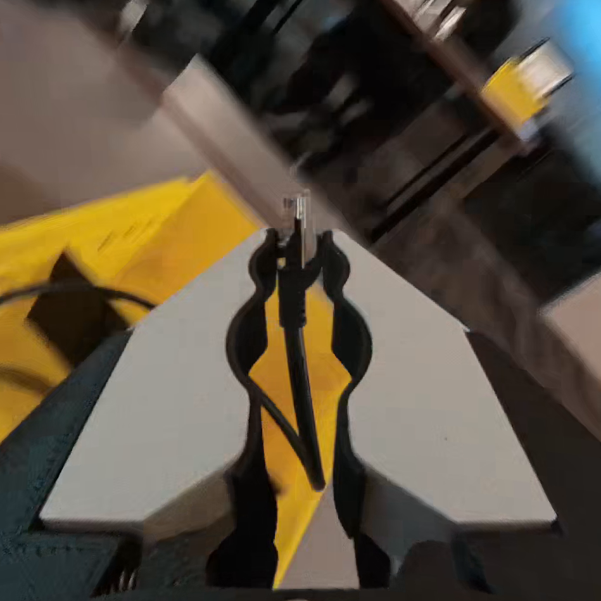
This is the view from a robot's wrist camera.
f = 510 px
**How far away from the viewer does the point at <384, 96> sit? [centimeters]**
It's 217.9 cm away.

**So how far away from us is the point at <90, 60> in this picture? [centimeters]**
Its depth is about 58.0 cm.

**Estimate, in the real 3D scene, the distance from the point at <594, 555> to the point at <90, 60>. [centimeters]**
Roughly 66.5 cm.

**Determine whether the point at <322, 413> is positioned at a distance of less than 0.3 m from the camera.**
no

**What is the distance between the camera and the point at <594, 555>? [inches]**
2.4 in.

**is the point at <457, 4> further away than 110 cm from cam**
yes

